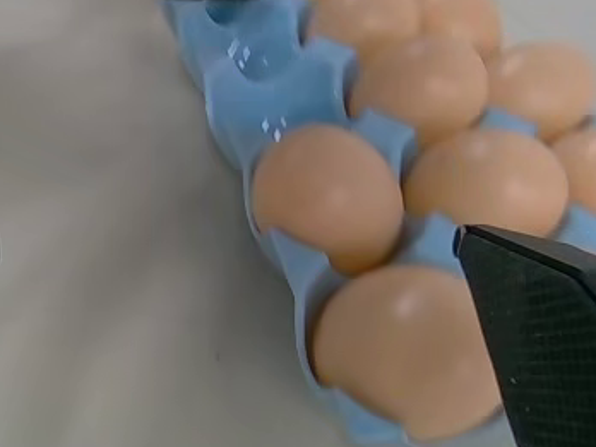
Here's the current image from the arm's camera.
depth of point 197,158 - 9.5 inches.
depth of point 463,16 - 11.2 inches.
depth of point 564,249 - 3.6 inches.
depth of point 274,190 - 7.4 inches.
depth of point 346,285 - 6.8 inches.
